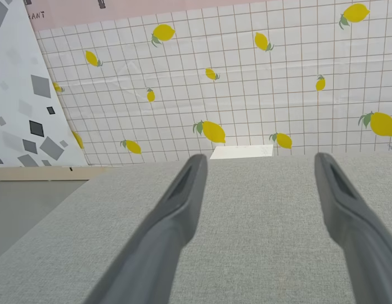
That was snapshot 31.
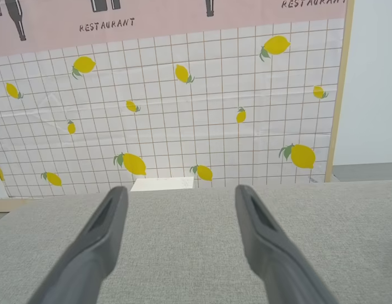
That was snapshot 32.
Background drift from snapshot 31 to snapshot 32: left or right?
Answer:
left
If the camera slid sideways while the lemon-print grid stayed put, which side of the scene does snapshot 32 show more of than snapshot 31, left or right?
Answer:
right
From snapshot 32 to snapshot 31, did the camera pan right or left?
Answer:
left
